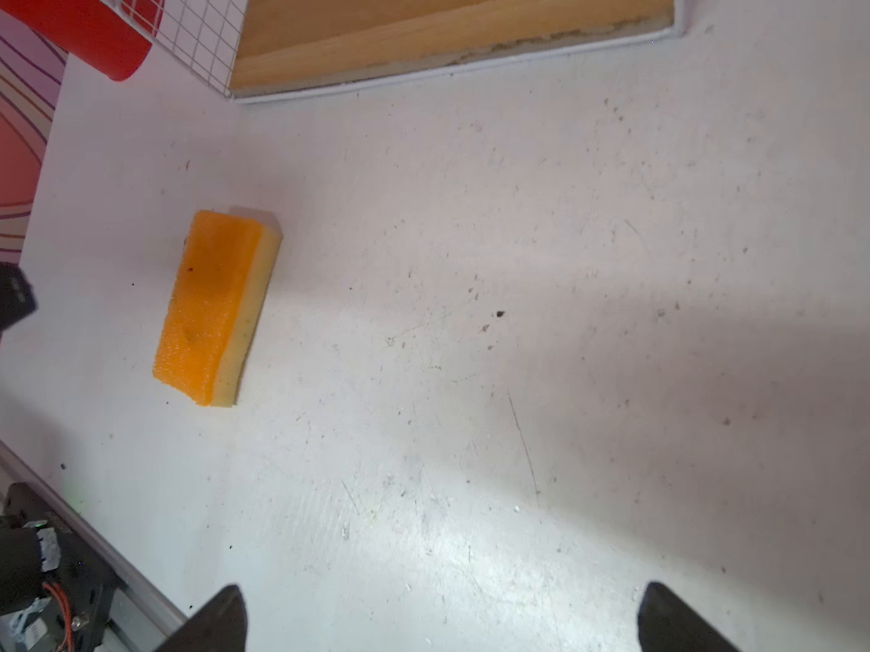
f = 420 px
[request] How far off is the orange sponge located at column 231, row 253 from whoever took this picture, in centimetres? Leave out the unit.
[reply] 27.1
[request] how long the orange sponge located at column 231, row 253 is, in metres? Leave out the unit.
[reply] 0.115
